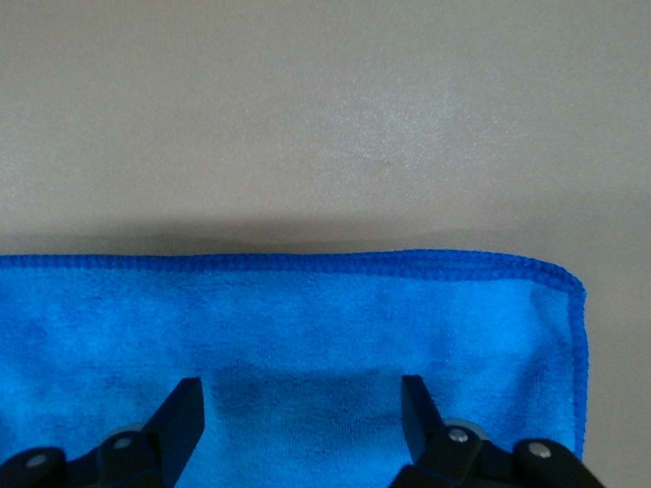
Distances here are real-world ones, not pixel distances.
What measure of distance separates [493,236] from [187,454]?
0.451ft

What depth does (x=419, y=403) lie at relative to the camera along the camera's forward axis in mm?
129

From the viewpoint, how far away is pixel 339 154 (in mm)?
148

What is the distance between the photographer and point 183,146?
14.7cm

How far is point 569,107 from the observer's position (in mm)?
146

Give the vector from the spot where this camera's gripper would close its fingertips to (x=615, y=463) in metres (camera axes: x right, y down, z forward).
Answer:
(0.133, 0.032, 0.002)

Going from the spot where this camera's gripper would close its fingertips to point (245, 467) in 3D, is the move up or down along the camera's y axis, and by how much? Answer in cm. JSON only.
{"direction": "down", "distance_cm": 2.9}

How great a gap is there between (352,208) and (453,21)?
77 mm

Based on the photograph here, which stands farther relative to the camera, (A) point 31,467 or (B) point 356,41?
(B) point 356,41

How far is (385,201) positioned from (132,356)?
11.4 cm

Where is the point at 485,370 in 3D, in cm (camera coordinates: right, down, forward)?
(5.9, 4.7, 14.7)

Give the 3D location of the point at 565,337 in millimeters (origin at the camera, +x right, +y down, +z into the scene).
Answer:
(87, 34, 143)

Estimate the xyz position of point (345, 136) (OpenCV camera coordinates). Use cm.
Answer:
(0.6, -4.1, 14.7)

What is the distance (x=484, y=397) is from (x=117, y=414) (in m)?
0.143

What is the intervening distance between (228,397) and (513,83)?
0.161m

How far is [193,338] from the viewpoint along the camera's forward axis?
0.493 ft

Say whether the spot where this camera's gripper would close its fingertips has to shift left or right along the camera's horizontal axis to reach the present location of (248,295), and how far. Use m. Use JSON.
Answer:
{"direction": "left", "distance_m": 0.019}

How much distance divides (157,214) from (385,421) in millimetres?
119

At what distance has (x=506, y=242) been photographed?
0.153 meters

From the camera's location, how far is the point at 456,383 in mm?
147

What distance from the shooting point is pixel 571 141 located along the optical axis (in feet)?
0.485

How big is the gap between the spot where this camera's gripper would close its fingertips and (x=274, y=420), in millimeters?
17

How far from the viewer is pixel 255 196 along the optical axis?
5.89 inches

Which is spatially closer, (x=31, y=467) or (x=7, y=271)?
(x=31, y=467)
